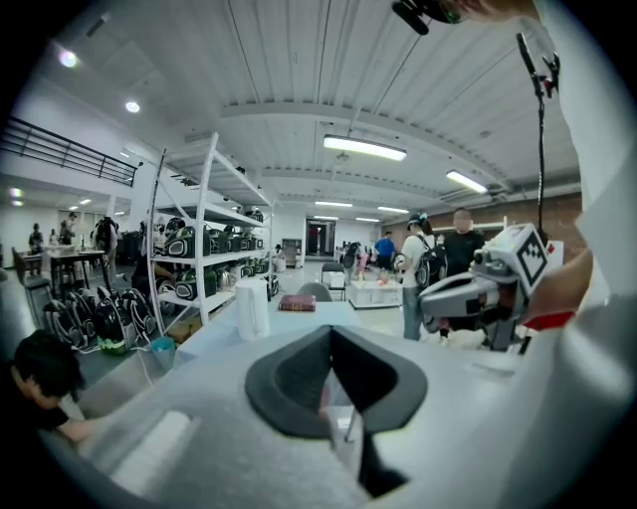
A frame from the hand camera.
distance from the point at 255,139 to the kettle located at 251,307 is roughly 2.77 metres
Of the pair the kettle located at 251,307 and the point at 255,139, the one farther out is the point at 255,139.
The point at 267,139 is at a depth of 2.08 metres.
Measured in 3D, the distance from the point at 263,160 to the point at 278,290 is 2.88 metres.
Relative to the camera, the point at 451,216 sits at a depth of 3.92 metres.
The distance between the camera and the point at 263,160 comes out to 2.77 metres.
